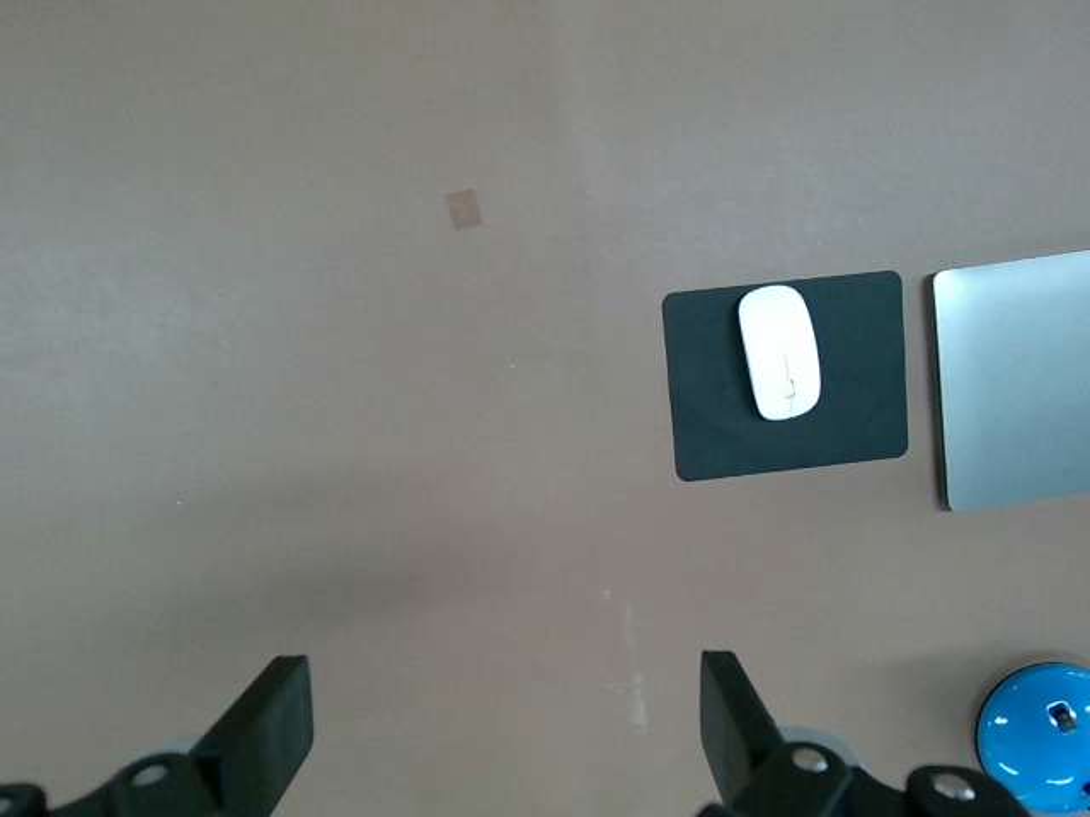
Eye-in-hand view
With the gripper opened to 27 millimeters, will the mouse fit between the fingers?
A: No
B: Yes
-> A
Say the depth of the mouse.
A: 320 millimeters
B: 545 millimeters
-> B
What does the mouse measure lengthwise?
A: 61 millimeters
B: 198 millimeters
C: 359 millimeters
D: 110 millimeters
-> D
